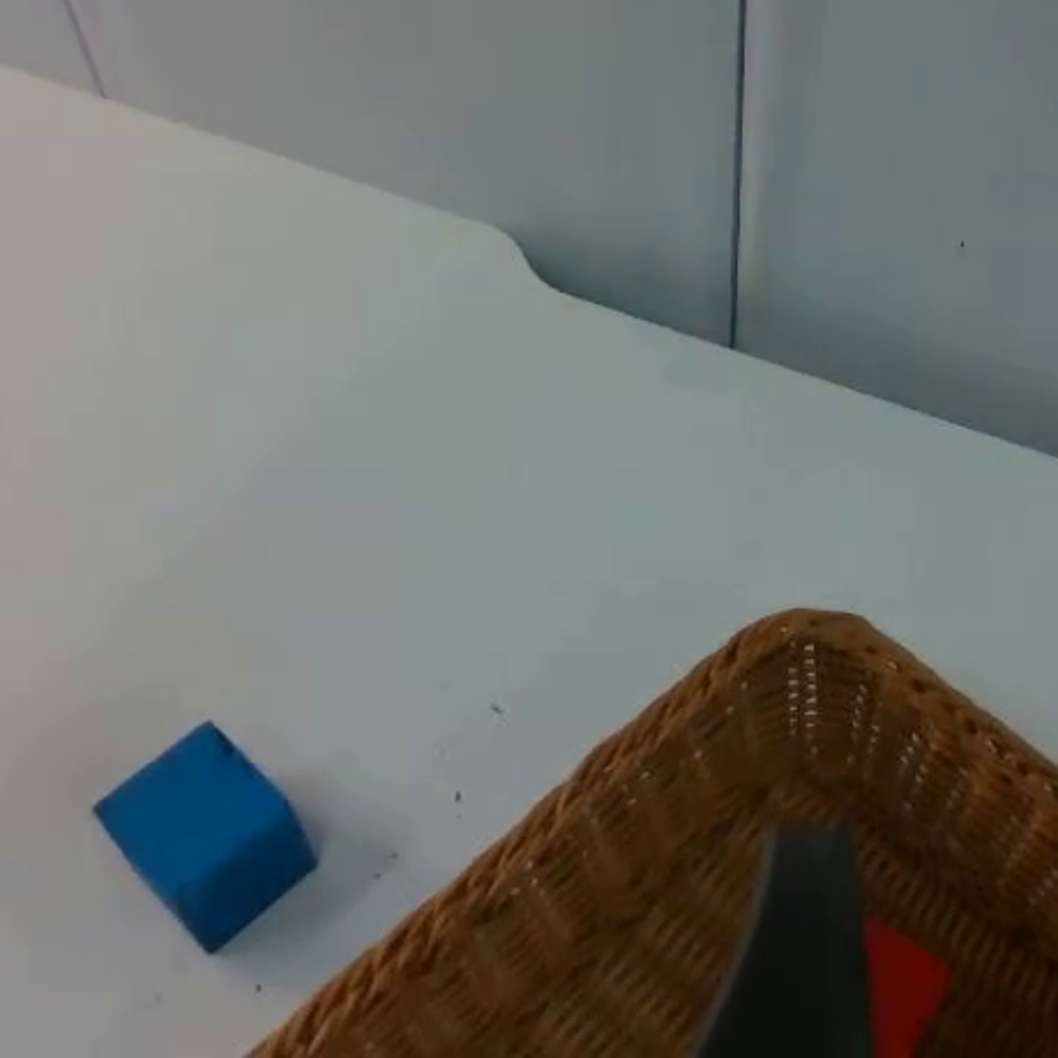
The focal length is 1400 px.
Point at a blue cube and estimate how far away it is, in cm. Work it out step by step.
Pixel: (206, 833)
Edges: (151, 763), (270, 904)
Apparent span = √((270 - 151)² + (904 - 763)²) = 185 px
True span ≈ 6.6 cm
Depth = focal length × true span / apparent span = 1400 × 6.6 / 185 = 49.9 cm
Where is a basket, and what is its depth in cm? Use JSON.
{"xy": [971, 747], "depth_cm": 48.6}
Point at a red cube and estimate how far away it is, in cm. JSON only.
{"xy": [902, 976], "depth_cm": 43.8}
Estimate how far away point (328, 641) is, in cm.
59.1
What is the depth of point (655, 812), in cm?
49.8
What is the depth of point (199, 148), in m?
0.80
